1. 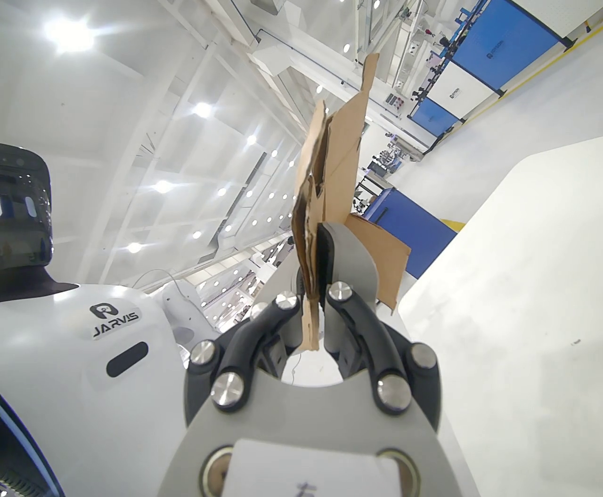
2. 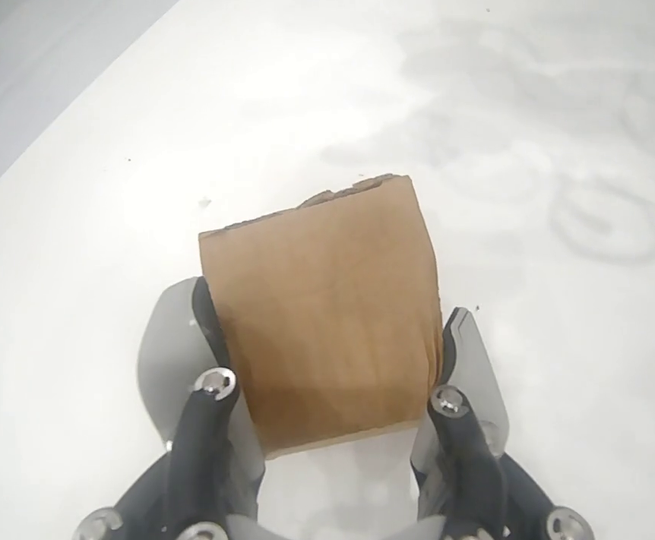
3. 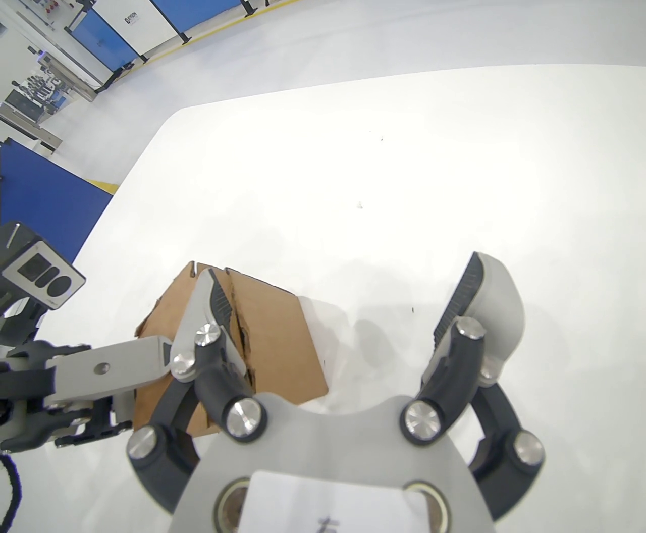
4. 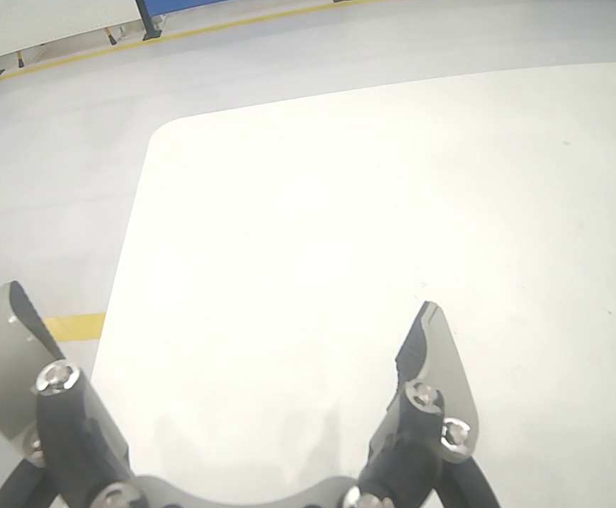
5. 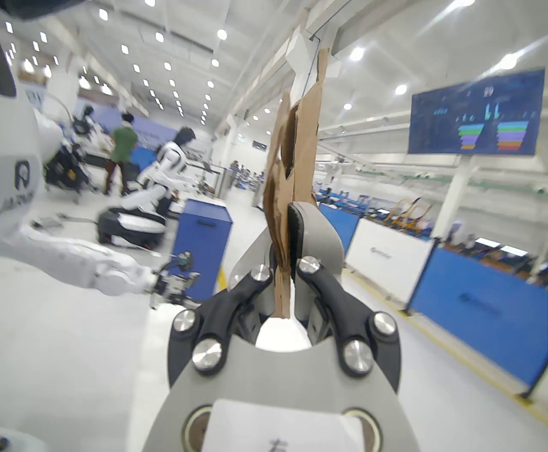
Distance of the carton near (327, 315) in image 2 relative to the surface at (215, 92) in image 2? It's about 0.26 m.
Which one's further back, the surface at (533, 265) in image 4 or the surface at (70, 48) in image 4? The surface at (70, 48) in image 4.
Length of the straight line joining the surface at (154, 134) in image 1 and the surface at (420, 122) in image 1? Around 5.30 m, point to point.
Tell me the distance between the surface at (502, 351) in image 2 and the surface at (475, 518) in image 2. 0.14 m or so.
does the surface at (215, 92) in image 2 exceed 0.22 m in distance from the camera Yep.
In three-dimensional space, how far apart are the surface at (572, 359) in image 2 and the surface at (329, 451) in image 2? That's roughly 0.13 m.
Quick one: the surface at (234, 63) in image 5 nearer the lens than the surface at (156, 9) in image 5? Nope.
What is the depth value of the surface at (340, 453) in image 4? Estimated at 0.24 m.
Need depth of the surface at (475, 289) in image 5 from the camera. Approximately 2.26 m.
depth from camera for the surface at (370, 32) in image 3 1.53 m or so.
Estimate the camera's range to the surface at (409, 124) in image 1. Depth: 4.97 m.
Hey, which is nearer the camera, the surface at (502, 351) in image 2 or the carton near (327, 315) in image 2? Going with the carton near (327, 315) in image 2.
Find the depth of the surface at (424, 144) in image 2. The camera is 0.25 m from the surface at (424, 144) in image 2.
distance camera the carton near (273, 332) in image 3 I'd say 0.14 m.
